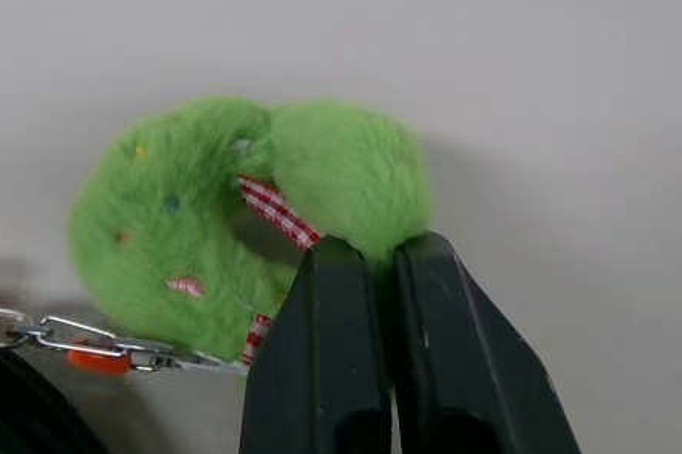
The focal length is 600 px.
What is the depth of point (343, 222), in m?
0.090
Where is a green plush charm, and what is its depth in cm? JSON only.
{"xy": [214, 222], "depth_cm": 10.2}
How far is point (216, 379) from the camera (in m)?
0.119
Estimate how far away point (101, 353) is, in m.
0.106
